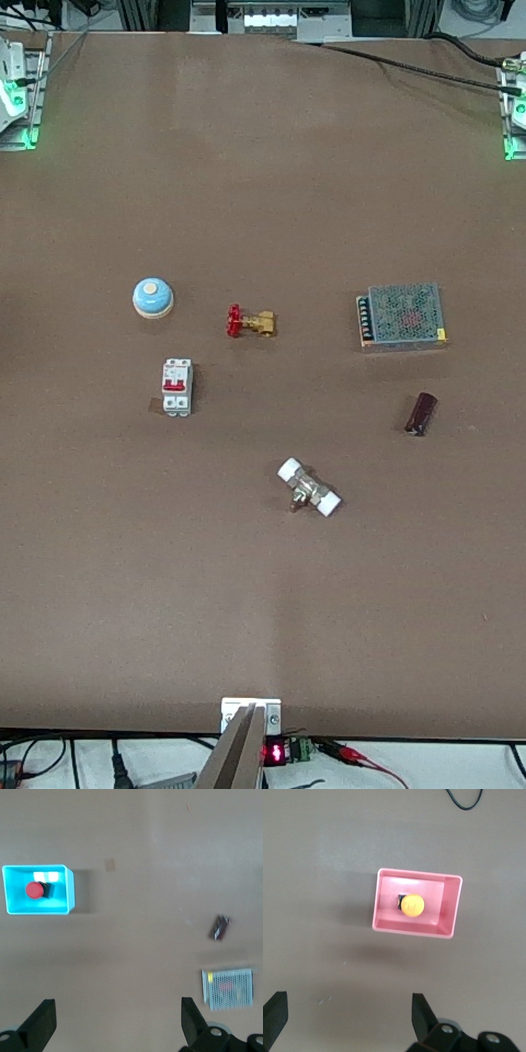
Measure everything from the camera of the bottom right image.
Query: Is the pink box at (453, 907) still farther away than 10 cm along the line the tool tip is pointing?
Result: Yes.
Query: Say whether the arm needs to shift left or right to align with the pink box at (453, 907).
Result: Right.
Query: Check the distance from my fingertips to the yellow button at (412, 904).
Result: ~0.229 m.
